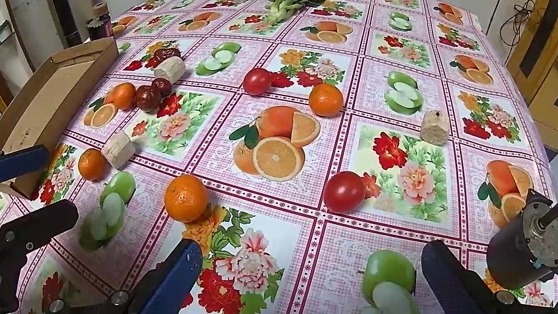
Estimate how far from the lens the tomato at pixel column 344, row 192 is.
19.0 cm or so.

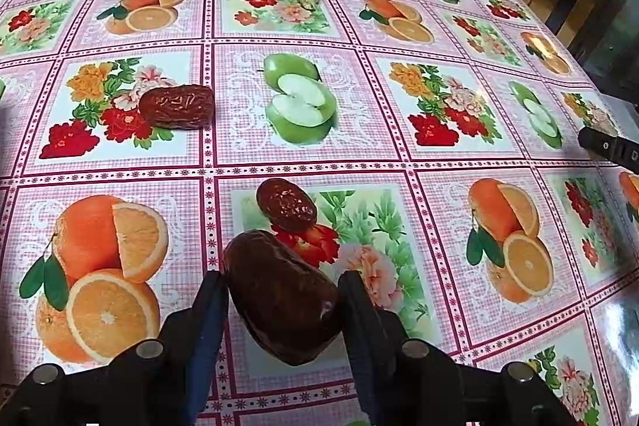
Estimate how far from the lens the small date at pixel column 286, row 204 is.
17.8 cm or so.

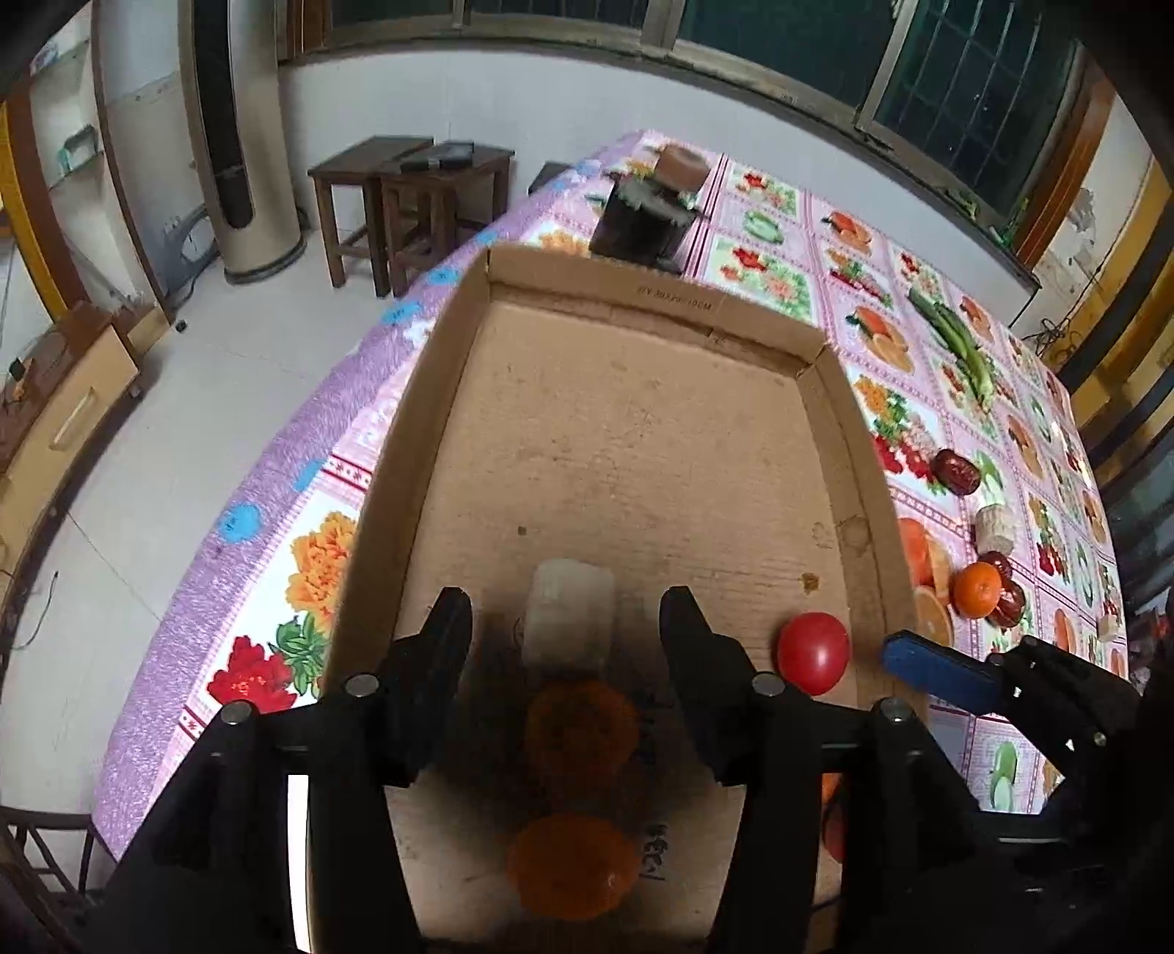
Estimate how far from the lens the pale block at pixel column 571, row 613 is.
12.8 cm or so.

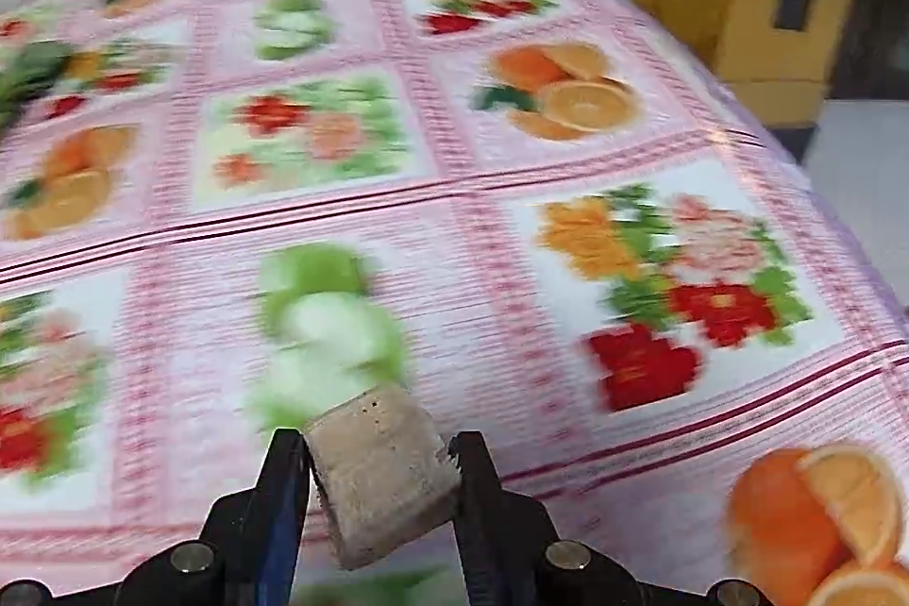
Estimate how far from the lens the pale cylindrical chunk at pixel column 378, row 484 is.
9.7 cm or so.

